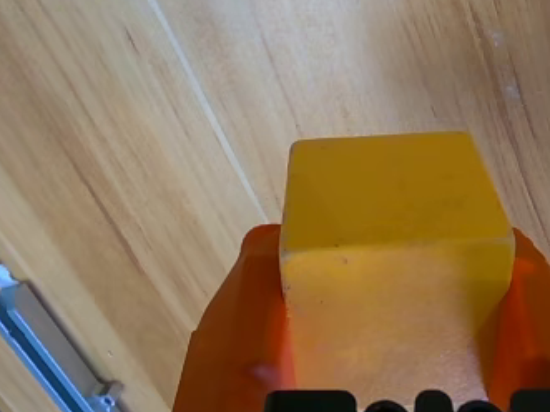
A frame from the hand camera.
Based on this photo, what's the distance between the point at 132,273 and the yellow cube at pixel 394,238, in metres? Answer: 0.188 meters
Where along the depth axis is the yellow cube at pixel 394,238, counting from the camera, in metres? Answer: Looks like 0.113 meters.
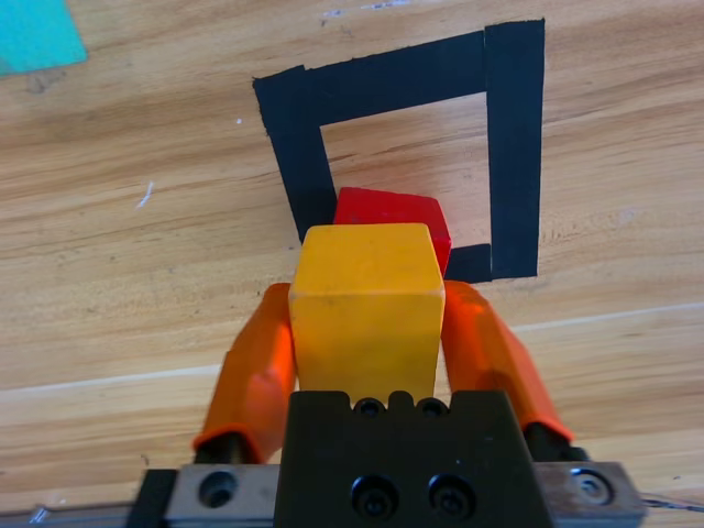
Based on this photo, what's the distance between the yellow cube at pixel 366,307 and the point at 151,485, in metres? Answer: 0.062 meters
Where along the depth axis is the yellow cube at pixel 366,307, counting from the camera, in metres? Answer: Looks like 0.114 meters.
